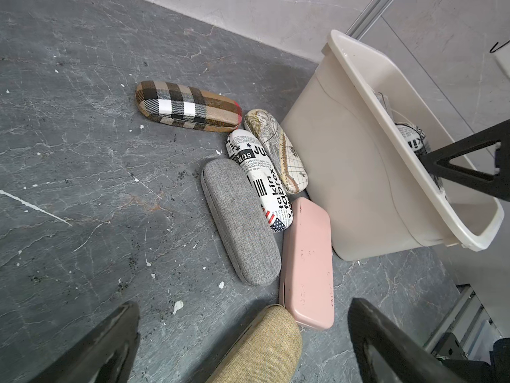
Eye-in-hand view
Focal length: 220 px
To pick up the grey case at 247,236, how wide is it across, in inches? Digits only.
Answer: 2.4
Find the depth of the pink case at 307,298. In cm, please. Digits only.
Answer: 27.2
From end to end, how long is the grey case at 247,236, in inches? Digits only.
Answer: 6.3
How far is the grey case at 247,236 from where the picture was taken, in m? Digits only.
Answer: 0.264
